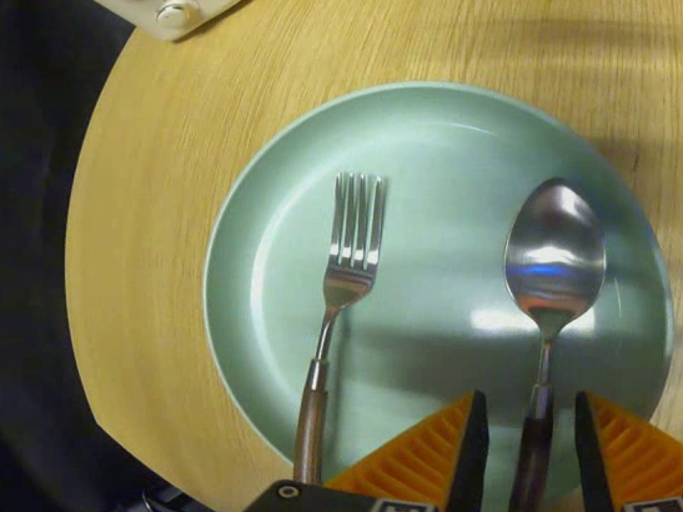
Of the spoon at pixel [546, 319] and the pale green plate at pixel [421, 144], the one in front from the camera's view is the spoon.
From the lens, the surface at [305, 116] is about 17.6 cm away.
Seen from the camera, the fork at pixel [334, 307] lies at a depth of 18.8 cm.
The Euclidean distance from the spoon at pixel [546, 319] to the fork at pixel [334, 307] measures 9.4 cm.
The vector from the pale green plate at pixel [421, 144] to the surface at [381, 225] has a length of 4.5 cm.
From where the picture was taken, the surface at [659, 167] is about 13.1 cm away.
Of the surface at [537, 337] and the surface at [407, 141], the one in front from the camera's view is the surface at [537, 337].
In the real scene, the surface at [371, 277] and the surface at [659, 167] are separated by 14.1 cm, point to point.
